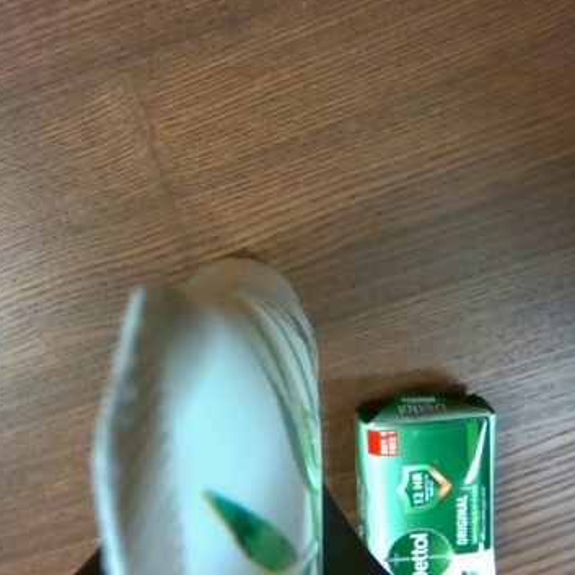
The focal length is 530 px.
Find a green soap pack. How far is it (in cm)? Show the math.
Location: (425, 435)
Opposite edges: (359, 484), (494, 484)
Size in the image = 494 - 359 = 135 px
Physical size ~ 5.6 cm
Distance = focal length * physical size / size in the image = 530 * 5.6 / 135 = 22.0 cm
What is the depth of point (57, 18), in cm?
21.6
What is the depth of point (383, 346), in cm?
23.8
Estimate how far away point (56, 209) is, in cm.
22.8
